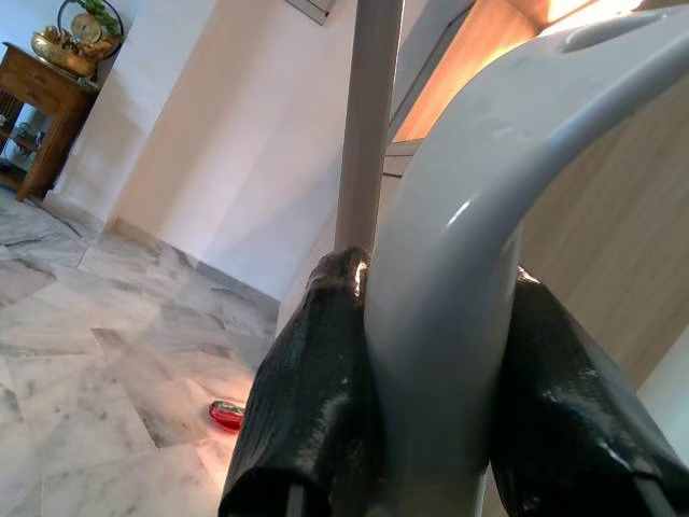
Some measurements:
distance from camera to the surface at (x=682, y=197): 31.8 inches
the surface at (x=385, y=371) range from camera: 2.4 inches
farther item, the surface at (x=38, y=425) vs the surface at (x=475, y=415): the surface at (x=38, y=425)
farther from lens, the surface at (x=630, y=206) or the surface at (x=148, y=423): the surface at (x=148, y=423)
